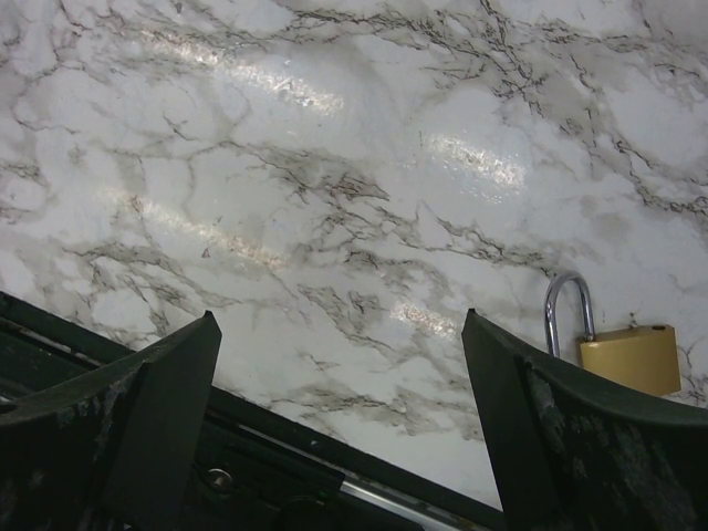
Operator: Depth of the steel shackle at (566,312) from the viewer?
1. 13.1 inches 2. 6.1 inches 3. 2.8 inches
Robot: 1.
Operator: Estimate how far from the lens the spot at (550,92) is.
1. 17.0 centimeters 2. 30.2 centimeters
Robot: 2.
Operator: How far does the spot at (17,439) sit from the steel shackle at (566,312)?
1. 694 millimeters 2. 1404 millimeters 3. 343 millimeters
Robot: 3.
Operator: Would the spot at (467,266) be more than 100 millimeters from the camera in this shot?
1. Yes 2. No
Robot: 1.
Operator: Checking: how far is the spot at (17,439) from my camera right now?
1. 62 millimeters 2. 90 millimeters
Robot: 1.
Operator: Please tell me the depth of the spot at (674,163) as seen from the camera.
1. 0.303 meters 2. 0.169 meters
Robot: 1.
